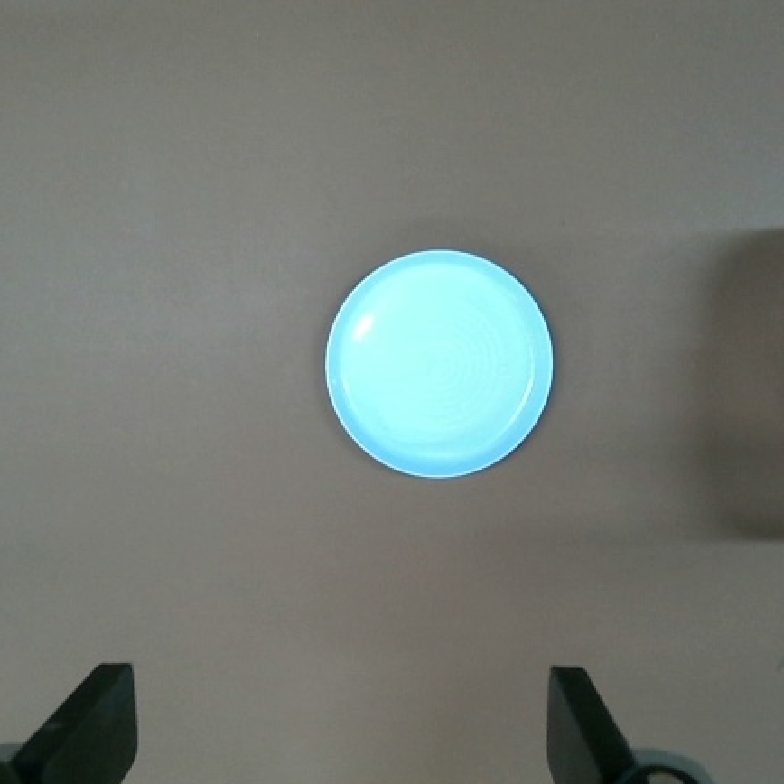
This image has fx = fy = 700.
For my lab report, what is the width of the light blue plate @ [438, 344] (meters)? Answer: 0.185 meters
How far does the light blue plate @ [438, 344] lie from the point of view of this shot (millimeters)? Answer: 584 millimeters
